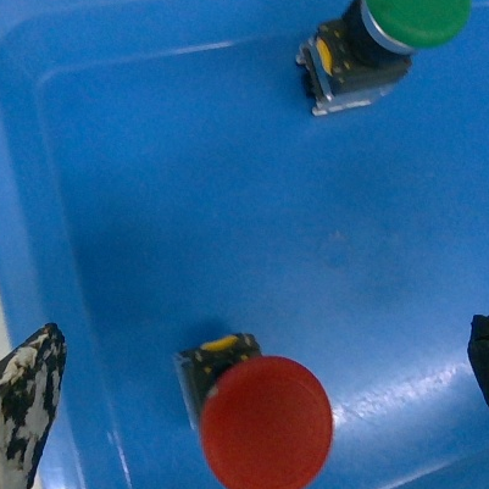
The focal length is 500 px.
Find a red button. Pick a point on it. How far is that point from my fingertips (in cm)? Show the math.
Where the fingertips would meet: pixel (272, 339), depth: about 10.0 cm
Red button: pixel (266, 426), depth: about 13.7 cm
Ahead = object depth - fingertip depth = 13.7 - 10.0 = 3.7 cm
Right of the fingertips: about 0.1 cm
Down from the fingertips: about 3.3 cm
Distance = sqrt(ahead^2 + right^2 + down^2) = sqrt(3.7^2 + 0.1^2 + 3.3^2) = 5.0 cm
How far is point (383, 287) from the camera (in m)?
0.230
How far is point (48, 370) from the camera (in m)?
0.092
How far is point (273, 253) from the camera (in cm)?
22.2
